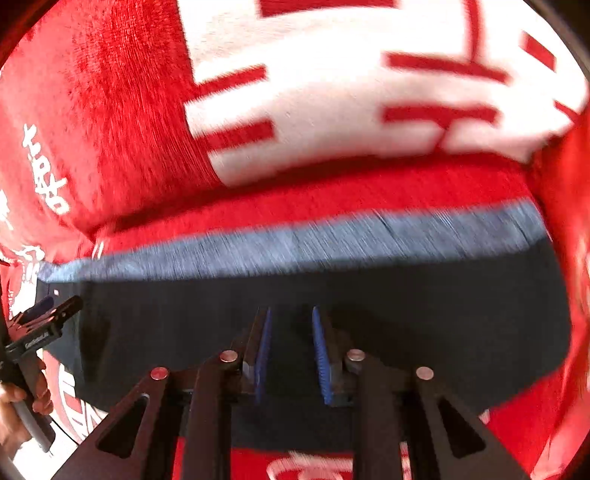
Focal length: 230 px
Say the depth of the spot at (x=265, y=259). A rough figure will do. 18 cm
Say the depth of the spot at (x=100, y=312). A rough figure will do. 20 cm
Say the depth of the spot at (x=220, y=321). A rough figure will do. 16 cm
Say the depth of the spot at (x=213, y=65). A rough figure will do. 10 cm
